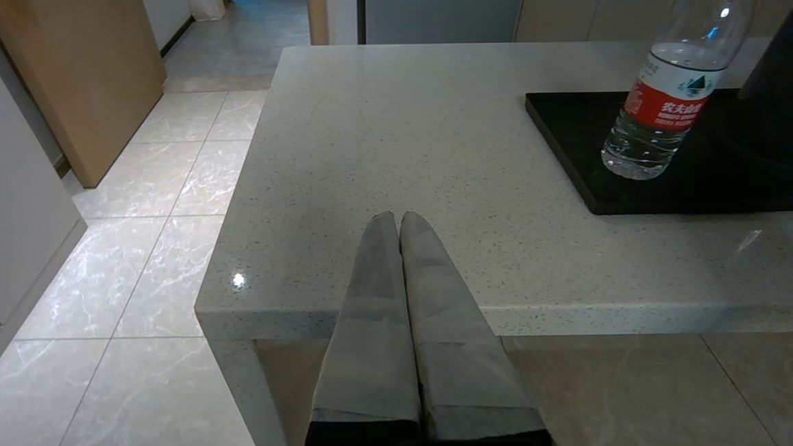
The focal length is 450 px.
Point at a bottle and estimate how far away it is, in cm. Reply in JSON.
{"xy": [697, 43], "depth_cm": 39.1}
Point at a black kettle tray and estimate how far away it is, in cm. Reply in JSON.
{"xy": [709, 183], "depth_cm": 47.2}
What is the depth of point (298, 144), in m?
0.567
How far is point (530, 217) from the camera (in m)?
0.452
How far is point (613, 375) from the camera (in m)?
1.270
